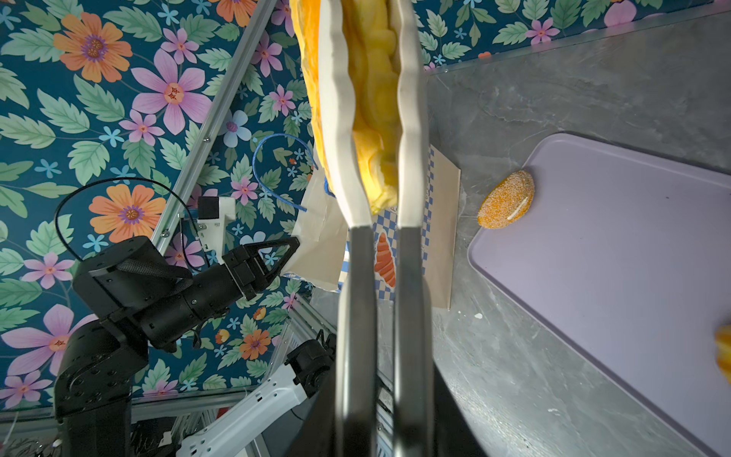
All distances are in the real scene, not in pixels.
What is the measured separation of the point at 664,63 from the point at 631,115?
8.5 cm

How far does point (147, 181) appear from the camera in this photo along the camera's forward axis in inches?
21.10

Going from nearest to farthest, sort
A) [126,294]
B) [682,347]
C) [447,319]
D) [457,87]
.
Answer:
1. [126,294]
2. [682,347]
3. [447,319]
4. [457,87]

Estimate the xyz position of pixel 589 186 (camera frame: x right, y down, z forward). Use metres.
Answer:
(0.325, -0.050, 0.403)

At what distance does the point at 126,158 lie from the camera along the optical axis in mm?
509

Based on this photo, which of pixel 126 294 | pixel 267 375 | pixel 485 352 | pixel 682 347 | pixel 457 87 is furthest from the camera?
pixel 267 375

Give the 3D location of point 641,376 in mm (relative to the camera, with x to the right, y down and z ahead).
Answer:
(314, 179, 311)

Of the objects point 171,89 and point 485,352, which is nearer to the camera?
point 485,352

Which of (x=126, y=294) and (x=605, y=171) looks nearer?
(x=126, y=294)

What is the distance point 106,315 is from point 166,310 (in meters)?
0.05

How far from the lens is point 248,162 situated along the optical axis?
0.67 meters

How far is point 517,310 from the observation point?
0.42m

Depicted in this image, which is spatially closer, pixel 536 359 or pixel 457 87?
pixel 536 359

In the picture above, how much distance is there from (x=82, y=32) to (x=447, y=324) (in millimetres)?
803

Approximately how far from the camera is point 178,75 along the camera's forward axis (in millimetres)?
533

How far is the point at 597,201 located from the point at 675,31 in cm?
28.0

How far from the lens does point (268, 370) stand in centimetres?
80.5

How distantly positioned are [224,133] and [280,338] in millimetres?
586

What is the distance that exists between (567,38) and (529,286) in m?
0.47

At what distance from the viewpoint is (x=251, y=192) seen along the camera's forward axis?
2.251 feet

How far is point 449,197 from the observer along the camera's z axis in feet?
1.71

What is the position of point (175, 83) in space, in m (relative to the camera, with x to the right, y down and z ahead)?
(-0.432, -0.268, 0.531)

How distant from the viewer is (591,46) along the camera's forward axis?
0.47m
